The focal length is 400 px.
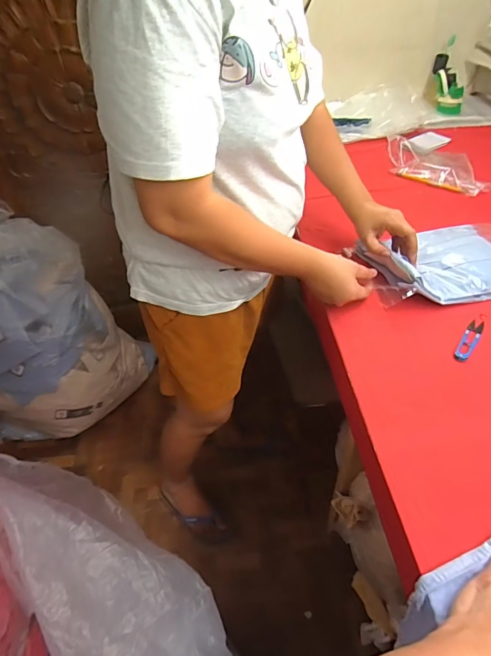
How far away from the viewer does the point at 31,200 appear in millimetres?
1405

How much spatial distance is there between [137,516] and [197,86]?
1.330 meters

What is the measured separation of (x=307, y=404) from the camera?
5.120 ft

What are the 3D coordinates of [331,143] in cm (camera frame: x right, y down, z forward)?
(17.7, -37.8, 82.7)

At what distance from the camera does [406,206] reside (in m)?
1.109

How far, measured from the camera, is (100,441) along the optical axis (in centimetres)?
153.7

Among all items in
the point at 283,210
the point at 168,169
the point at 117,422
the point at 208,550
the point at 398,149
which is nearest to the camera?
the point at 168,169

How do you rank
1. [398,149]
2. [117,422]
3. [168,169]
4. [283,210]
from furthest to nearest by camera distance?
[117,422]
[398,149]
[283,210]
[168,169]

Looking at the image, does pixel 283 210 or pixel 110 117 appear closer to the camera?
pixel 110 117

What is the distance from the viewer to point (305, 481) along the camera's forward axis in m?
1.380

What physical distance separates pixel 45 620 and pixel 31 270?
0.911 m

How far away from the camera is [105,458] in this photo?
1514 mm

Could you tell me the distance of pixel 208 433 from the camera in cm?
102.1

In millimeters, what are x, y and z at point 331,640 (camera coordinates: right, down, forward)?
(231, 840, 1081)

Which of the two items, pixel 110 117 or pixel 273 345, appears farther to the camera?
pixel 273 345

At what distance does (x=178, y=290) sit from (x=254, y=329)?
26.2 cm

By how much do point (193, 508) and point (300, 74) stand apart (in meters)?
1.222

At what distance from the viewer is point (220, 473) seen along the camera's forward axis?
1373 millimetres

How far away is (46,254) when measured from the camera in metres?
1.236

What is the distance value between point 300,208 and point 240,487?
97.6cm

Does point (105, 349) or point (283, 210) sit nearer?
point (283, 210)

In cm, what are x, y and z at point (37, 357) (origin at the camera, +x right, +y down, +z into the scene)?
(-65.0, 9.3, 125.8)

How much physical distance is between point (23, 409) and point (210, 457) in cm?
66.2
